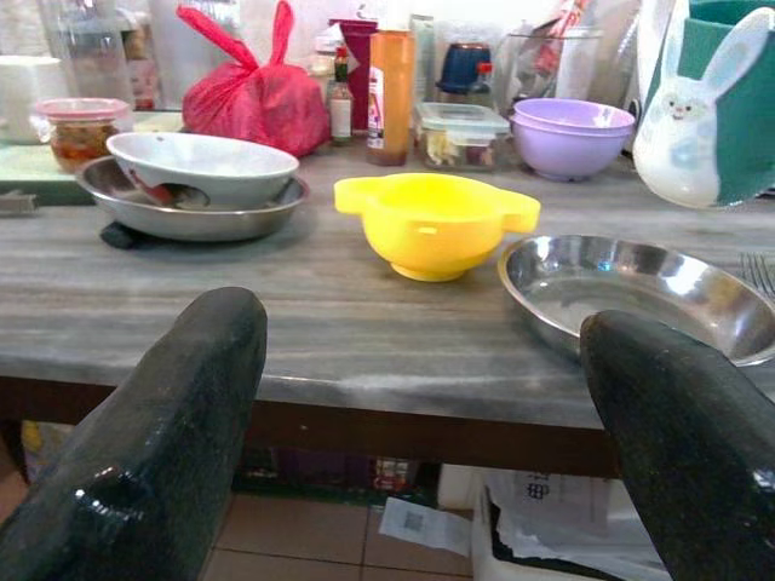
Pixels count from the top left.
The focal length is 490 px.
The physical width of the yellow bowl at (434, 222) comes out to 12 centimetres.
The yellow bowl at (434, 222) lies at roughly 32 centimetres from the camera.
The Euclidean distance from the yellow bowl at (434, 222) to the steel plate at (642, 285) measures 16 centimetres.
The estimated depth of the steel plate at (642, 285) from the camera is 35 centimetres.
